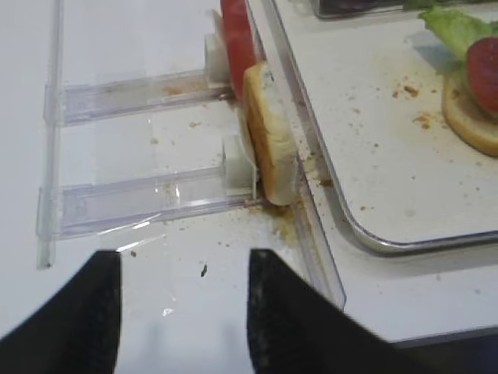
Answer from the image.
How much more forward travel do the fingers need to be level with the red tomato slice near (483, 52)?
23.1 cm.
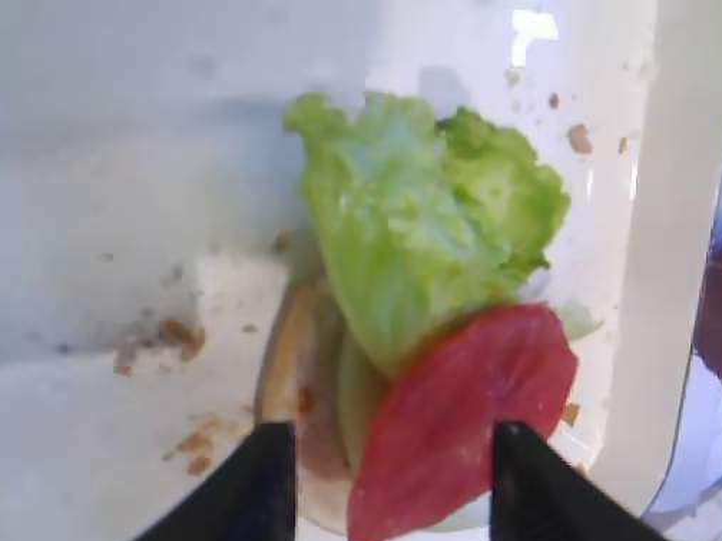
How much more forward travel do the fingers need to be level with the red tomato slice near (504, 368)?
4.6 cm.
